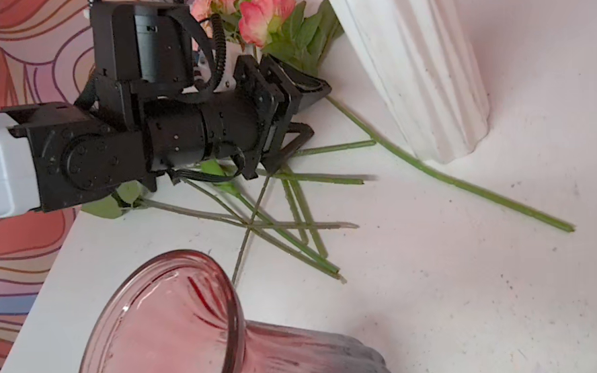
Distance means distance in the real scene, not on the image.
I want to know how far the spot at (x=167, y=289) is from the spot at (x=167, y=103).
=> 18.1 centimeters
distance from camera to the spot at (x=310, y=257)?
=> 45.2 centimeters
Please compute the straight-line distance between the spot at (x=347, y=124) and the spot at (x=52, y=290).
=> 48.1 centimeters
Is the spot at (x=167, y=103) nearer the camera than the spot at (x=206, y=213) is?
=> yes
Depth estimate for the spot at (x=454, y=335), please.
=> 34.6 centimeters
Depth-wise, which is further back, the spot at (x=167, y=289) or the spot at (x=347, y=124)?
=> the spot at (x=347, y=124)
